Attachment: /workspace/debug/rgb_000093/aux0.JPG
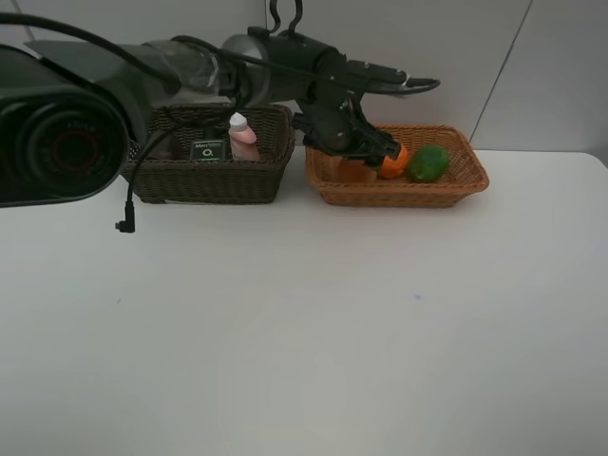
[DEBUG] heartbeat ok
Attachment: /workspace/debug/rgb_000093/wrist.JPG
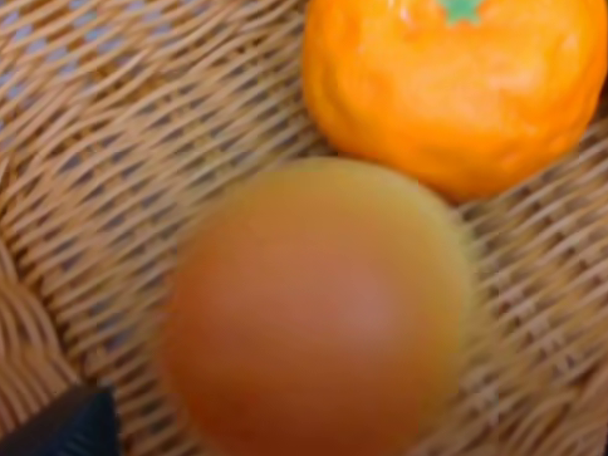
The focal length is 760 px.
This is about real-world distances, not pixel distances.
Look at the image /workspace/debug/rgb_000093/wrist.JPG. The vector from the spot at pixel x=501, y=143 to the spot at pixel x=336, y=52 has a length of 4.6 centimeters.
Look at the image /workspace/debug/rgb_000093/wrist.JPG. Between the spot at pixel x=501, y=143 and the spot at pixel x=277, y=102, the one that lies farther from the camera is the spot at pixel x=277, y=102.
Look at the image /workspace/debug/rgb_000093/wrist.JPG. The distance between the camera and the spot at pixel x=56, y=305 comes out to 20.1 centimeters.
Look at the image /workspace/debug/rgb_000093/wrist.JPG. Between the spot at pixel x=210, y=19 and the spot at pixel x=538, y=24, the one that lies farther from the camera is the spot at pixel x=210, y=19.
